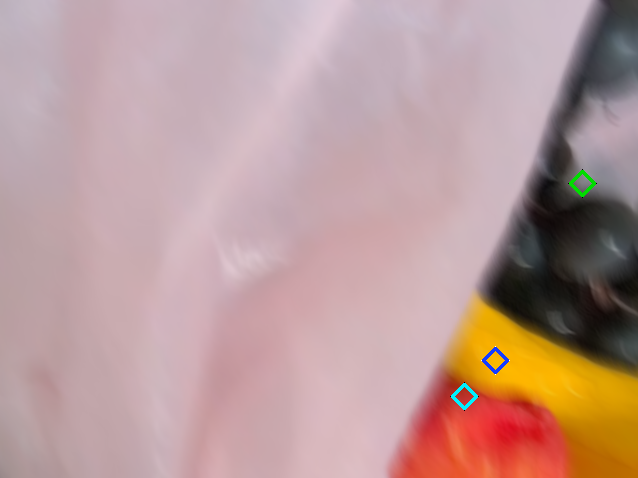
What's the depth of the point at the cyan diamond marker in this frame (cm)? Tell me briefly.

The camera is 10 centimeters from the point at the cyan diamond marker.

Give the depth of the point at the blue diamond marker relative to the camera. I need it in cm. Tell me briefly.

Roughly 14 centimeters from the viewpoint.

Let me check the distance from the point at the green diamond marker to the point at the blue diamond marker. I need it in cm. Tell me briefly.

About 7 centimeters apart.

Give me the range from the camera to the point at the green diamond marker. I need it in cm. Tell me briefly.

Depth: 20 centimeters.

